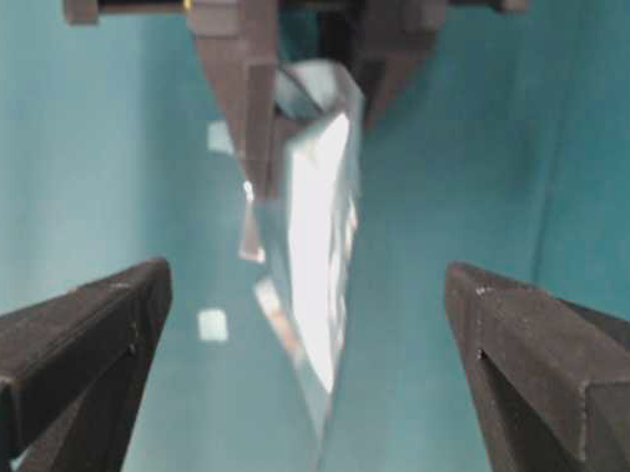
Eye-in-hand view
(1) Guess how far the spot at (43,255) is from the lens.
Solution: 14.4 in
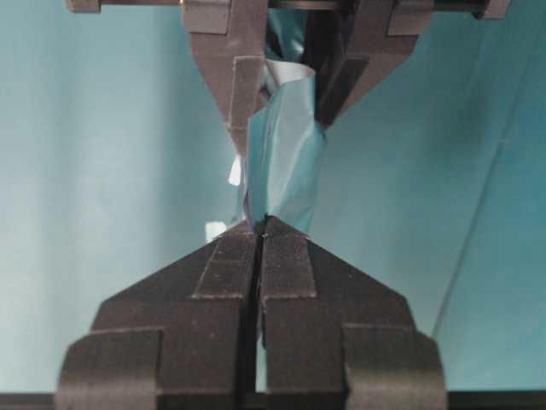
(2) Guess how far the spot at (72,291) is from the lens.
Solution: 14.0 in
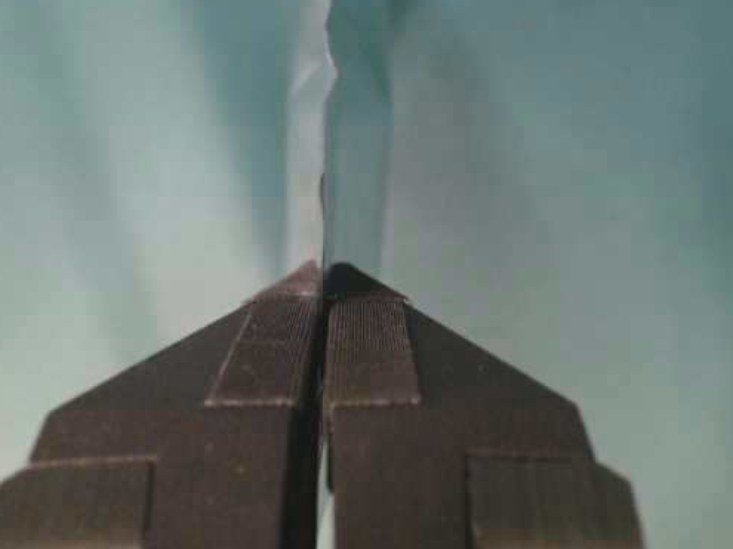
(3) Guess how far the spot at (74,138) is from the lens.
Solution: 12.9 in
